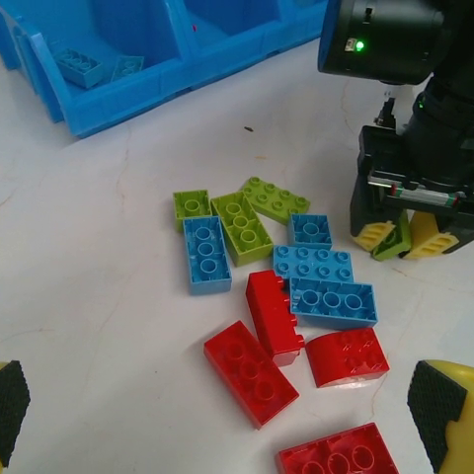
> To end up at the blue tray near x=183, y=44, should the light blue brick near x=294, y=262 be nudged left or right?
Left.
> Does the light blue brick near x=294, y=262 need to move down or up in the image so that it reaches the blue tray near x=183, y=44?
Up.
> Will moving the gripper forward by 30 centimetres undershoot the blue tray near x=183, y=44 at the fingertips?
Yes.
